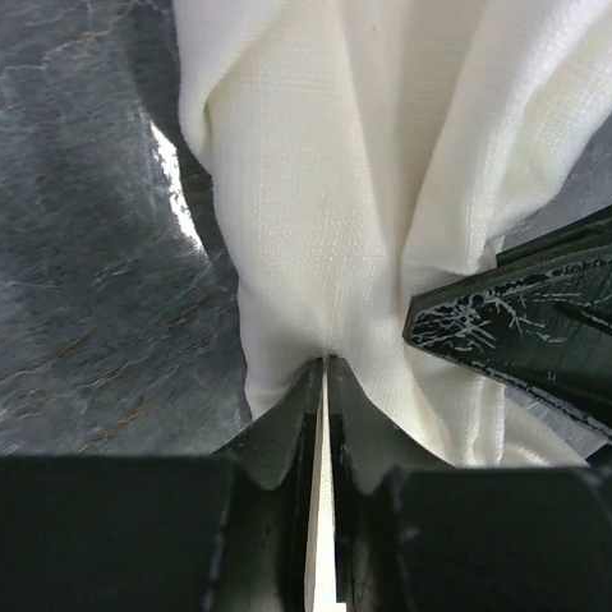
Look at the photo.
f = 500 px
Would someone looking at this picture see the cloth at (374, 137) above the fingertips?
Yes.
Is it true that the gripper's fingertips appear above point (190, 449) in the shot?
Yes.
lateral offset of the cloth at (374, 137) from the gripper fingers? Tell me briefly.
Probably 13 mm right.
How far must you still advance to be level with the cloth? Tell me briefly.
About 32 mm, forward only.
